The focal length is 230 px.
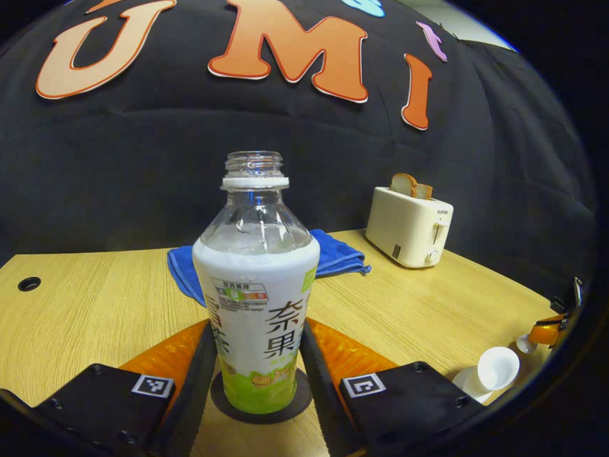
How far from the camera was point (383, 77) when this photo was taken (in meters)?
0.464

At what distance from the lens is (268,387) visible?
111mm

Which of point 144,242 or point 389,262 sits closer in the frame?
point 144,242

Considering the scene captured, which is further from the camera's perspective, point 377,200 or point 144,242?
point 377,200

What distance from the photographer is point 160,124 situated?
0.281 meters

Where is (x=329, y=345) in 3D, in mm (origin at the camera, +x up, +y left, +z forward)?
(-72, -17, 109)

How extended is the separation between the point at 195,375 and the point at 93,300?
283mm

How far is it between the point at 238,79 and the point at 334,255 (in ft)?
1.339

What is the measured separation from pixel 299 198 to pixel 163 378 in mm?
446

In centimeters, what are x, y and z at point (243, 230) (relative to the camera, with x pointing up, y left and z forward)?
(-0.1, 2.5, 9.1)

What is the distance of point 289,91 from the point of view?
37.0 cm

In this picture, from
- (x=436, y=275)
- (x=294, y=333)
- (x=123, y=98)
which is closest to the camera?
(x=294, y=333)

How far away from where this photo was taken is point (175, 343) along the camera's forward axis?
0.093 metres

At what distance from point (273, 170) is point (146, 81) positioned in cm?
37.0

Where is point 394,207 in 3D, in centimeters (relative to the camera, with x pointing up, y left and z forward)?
(5.4, -21.0, 49.2)

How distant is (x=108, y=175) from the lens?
0.266 meters

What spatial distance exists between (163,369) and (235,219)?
8.8 centimetres

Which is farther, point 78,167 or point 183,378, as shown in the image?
point 78,167

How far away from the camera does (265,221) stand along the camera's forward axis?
95 millimetres

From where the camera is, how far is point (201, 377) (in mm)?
75

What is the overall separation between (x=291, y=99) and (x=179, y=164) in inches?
10.14

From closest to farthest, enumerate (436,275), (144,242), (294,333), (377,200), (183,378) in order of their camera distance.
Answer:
1. (183,378)
2. (294,333)
3. (144,242)
4. (436,275)
5. (377,200)

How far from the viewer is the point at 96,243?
0.297m
